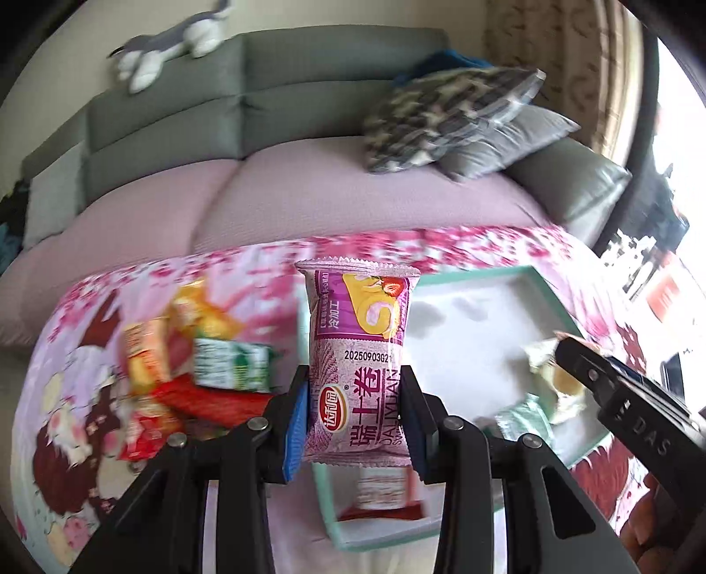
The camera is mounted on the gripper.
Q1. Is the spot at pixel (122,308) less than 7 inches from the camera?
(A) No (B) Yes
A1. A

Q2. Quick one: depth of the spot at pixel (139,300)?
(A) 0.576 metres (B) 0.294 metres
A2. B

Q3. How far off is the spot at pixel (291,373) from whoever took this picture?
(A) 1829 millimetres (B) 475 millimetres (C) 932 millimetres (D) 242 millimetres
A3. D

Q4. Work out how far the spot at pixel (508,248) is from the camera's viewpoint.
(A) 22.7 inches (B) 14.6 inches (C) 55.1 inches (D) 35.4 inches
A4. B

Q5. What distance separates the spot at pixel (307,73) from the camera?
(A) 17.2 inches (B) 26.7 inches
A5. B

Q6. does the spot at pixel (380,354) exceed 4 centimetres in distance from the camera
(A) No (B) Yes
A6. B

